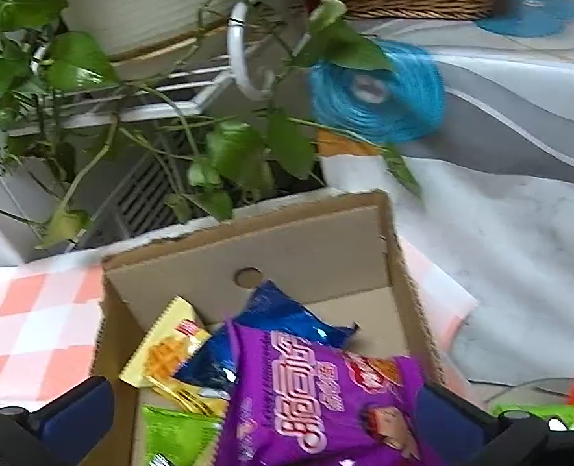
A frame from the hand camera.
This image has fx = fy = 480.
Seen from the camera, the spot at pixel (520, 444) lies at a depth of 0.073 m.
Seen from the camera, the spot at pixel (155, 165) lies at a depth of 0.710 m.
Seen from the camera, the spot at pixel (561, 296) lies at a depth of 0.422 m.
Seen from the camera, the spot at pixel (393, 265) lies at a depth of 0.305 m.
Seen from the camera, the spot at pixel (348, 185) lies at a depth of 0.452 m.
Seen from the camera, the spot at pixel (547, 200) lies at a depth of 0.364 m.
